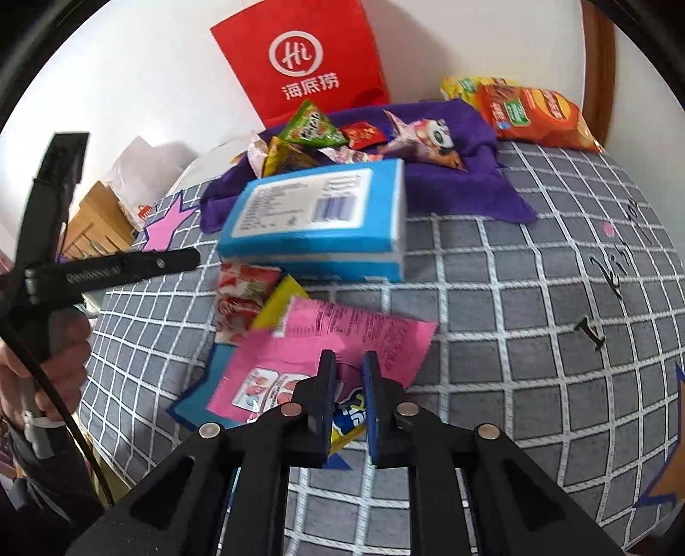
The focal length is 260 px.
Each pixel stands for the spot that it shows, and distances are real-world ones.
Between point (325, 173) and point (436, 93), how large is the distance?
1.297ft

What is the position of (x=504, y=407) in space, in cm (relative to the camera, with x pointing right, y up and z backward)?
(9.7, -7.2, -13.0)

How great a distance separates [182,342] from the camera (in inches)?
8.95

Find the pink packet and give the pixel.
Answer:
(342,342)

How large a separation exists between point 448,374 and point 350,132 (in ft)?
1.053

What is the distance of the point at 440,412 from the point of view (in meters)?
0.142

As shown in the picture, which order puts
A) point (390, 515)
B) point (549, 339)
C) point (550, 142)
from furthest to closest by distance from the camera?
point (550, 142)
point (549, 339)
point (390, 515)

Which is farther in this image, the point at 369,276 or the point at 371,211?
the point at 369,276

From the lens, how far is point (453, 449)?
61 mm

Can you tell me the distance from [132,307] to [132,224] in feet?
2.244

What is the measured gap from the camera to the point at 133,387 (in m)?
0.210

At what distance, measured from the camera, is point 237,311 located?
209mm

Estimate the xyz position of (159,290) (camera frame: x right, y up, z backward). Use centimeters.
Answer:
(-25.4, 0.1, -28.9)

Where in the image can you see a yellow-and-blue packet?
[346, 421]

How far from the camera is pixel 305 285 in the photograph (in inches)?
8.60

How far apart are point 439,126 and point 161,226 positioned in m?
0.474

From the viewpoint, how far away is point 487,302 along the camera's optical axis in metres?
0.173

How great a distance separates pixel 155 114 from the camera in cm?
42.8

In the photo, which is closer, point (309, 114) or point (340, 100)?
point (309, 114)
